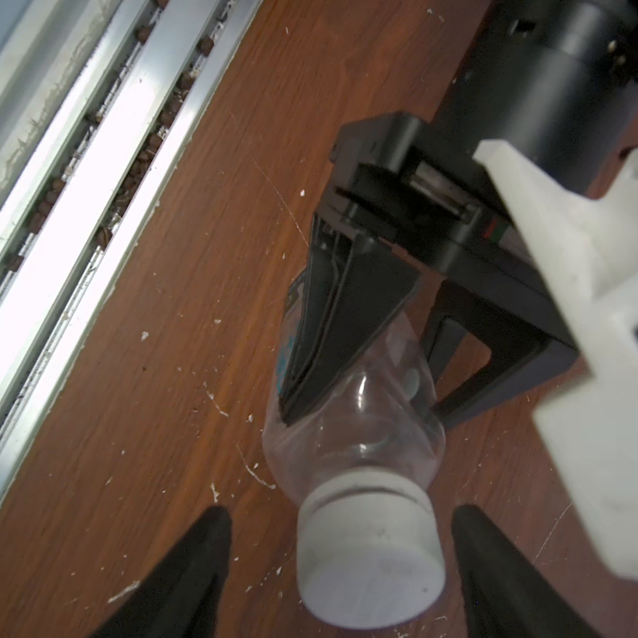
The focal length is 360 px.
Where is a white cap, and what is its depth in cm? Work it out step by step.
Pixel: (368, 546)
Opposite edges: (297, 555), (439, 542)
Size in pixels = sqrt((439 - 297)^2 + (555 - 542)^2) = 143 px
Physical size: about 3.9 cm
Distance from the camera = focal length * physical size / size in pixels = 360 * 3.9 / 143 = 9.8 cm
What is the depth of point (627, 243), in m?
0.07
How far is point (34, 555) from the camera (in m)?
0.19
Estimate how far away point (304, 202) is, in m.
0.25
